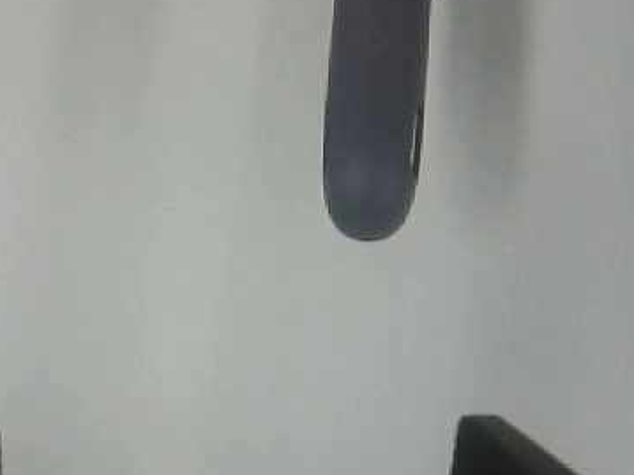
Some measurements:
point (36, 325) range from camera (meters) ... 0.407
est. distance point (622, 99) to point (179, 302) (meters) ... 0.205
sensor-to-point (179, 302) distance (meters) ... 0.398
camera range to point (311, 437) (meters) ... 0.389
